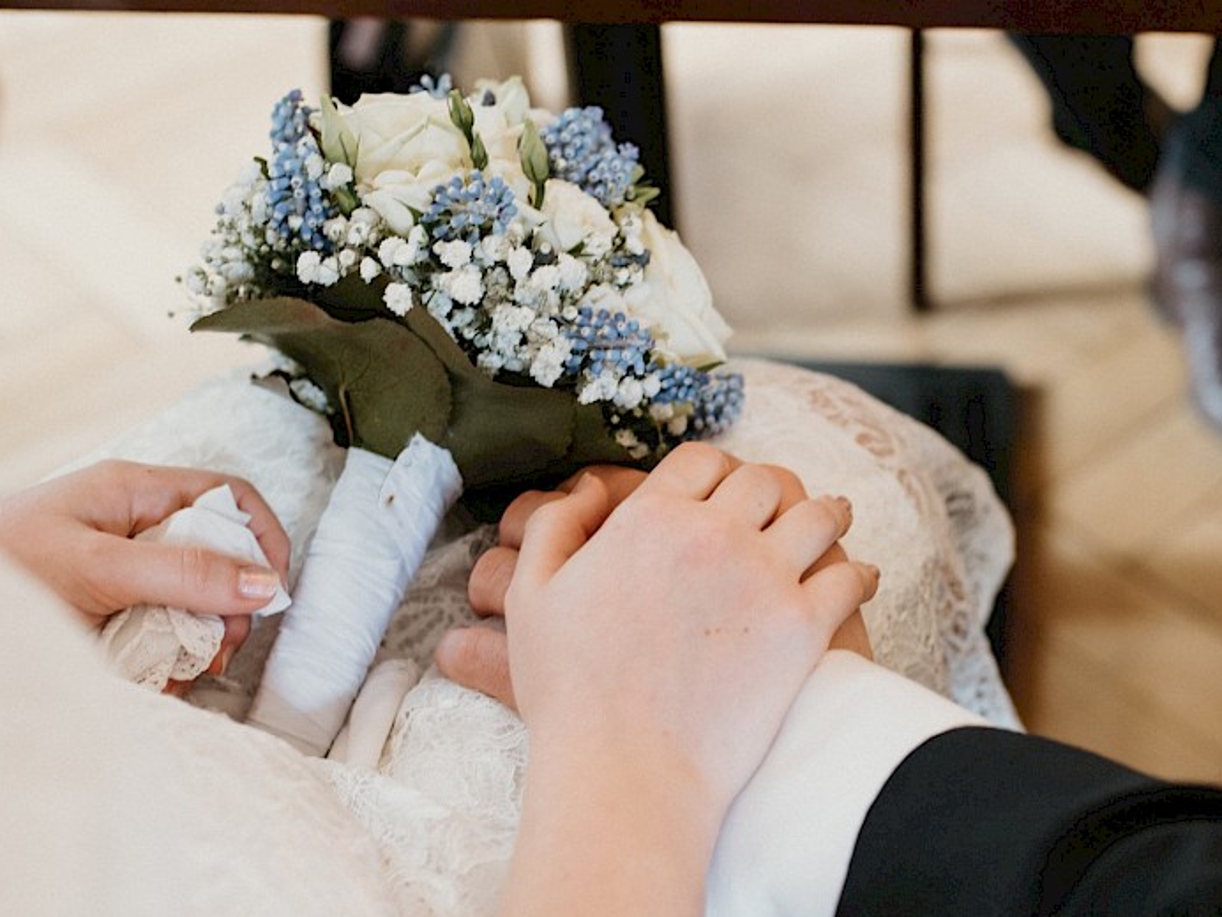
Determine whether the white ribbon wrapped stem near 352,587 is narrower than 7 cm.
Options: Yes | No
Yes

I'm about to grab the bridal bouquet near 451,334. How wide is it?
Options: 18.9 cm | 33.1 cm
18.9 cm

Find the distance between the bridal bouquet near 451,334 and the white ribbon wrapped stem near 352,587.
Options: 9.7 cm | 4.5 cm | 2.1 cm | 21.0 cm
9.7 cm

